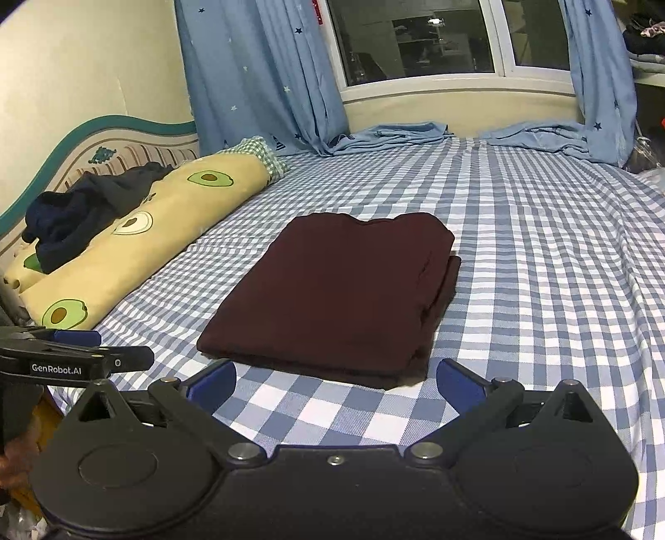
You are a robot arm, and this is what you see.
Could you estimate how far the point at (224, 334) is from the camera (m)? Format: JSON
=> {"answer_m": 0.348}
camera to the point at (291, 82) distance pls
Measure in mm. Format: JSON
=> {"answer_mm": 1164}
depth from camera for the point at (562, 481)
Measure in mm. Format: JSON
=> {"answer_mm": 37}
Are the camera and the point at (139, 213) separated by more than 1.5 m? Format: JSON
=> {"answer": false}
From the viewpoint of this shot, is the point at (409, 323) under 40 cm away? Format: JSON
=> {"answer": true}
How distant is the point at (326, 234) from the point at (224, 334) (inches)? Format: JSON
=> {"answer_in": 9.1}
